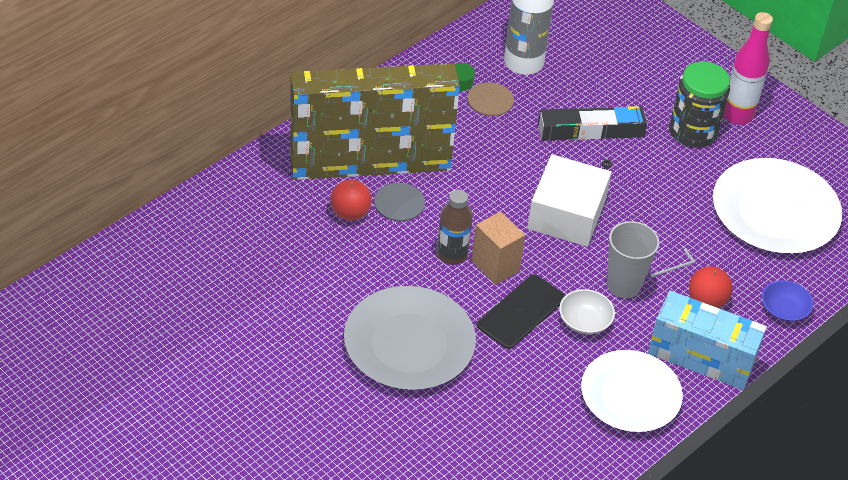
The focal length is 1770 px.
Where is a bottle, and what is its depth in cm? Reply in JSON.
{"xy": [455, 229], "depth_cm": 289.1}
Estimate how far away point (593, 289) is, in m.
2.940
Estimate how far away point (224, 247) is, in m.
2.950
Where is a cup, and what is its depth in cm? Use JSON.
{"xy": [630, 257], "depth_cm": 284.0}
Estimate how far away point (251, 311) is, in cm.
286.3
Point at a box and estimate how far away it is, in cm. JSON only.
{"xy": [498, 247], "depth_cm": 286.8}
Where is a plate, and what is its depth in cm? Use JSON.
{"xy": [631, 390], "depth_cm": 280.0}
